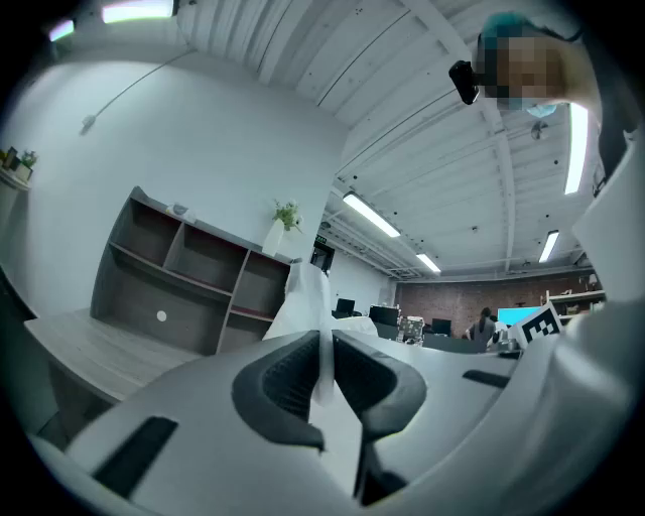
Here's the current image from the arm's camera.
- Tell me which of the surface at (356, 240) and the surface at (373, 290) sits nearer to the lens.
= surface at (356, 240)
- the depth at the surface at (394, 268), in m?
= 4.60
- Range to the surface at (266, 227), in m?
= 0.80
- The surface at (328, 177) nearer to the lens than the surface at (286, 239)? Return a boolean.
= False
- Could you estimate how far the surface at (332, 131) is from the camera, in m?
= 1.20
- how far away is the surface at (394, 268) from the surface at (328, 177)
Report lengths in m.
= 4.27
